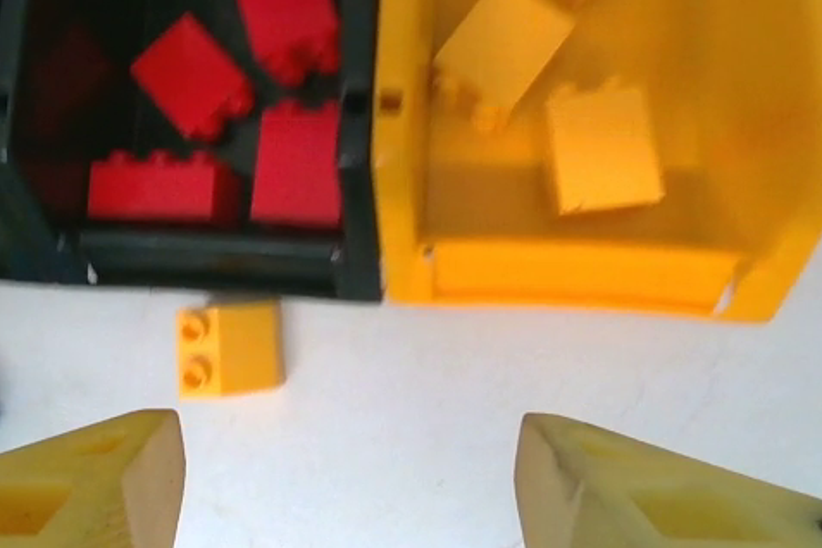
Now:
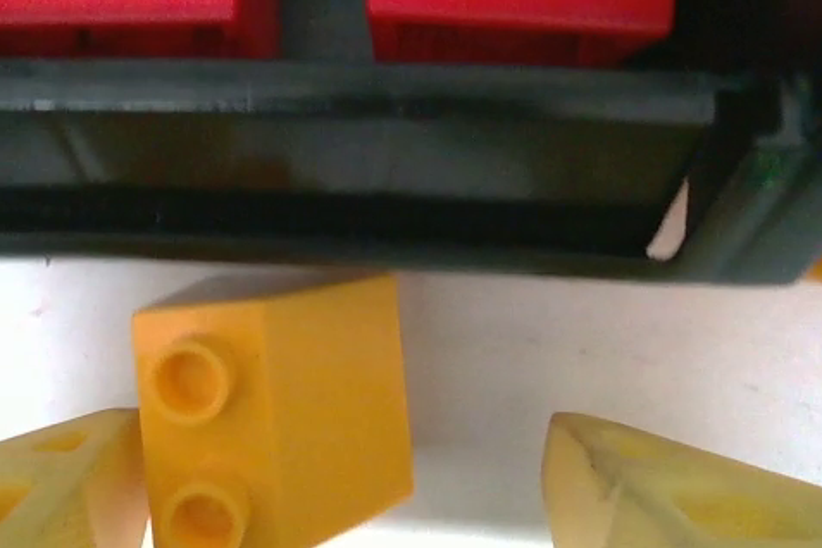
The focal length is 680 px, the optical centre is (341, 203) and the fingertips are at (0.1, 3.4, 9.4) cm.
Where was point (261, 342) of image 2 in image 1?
[216, 320]
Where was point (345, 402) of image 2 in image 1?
[247, 345]
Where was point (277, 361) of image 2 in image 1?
[221, 326]
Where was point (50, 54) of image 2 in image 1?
[155, 223]
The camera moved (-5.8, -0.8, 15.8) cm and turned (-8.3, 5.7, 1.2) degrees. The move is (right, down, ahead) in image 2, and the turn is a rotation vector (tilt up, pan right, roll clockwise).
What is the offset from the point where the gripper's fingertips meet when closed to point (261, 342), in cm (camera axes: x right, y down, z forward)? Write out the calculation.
In image 1: (216, 320)
Lens distortion: small
Without the rotation = (216, 320) rotated by (8.3, -5.7, -1.2) degrees = (148, 225)
Parallax in y = 225 - 342 = -117 px
Pixels from centre = 225 - 203 = 22 px
Depth = (focal length * move down - pixels from centre * move ahead) / parallax = (680 * (-0.8) - 22 * 15.8) / (-117) = (-544 - 347.6) / (-117) = -891.6 / (-117) = 7.6 cm
Right of the camera = (x - centre x) * depth / focal length = (261 - 341) * 7.6 / 680 = -0.9 cm
Down from the camera = (y - centre y) * depth / focal length = (342 - 203) * 7.6 / 680 = 1.6 cm
From the fingertips = (right, down, depth) - fingertips = (-0.9, 1.6, 7.6) - (0.1, 3.4, 9.4) = (-1.0, -1.8, -1.8) cm
Is that point where the fingertips would close? no
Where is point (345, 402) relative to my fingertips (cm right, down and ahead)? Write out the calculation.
In image 1: (247, 345)
Lens distortion: small
Without the rotation = (247, 345) rotated by (8.3, -5.7, -1.2) degrees = (181, 249)
Parallax in x = 181 - 345 = -164 px
Pixels from centre = 181 - 341 = -160 px
Depth = (focal length * move right - pixels from centre * move ahead) / parallax = (680 * (-5.8) - (-160) * 15.8) / (-164) = (-3944 - (-2528)) / (-164) = -1416 / (-164) = 8.6 cm
Right of the camera = (x - centre x) * depth / focal length = (345 - 341) * 8.6 / 680 = 0.1 cm
Down from the camera = (y - centre y) * depth / focal length = (402 - 203) * 8.6 / 680 = 2.5 cm
From the fingertips = (right, down, depth) - fingertips = (0.1, 2.5, 8.6) - (0.1, 3.4, 9.4) = (0.0, -0.9, -0.8) cm
Is that point where the fingertips would close? maybe
